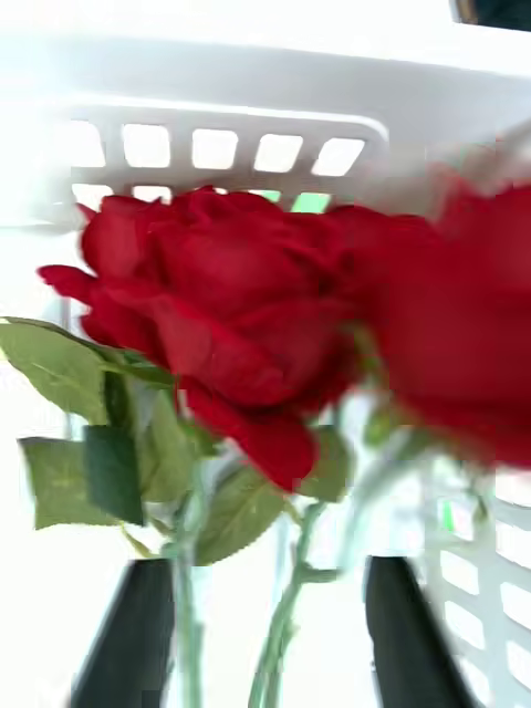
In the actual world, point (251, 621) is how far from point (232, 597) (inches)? 0.6
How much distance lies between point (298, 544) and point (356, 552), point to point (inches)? 1.3
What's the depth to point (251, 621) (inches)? 8.5
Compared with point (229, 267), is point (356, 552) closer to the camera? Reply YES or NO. NO
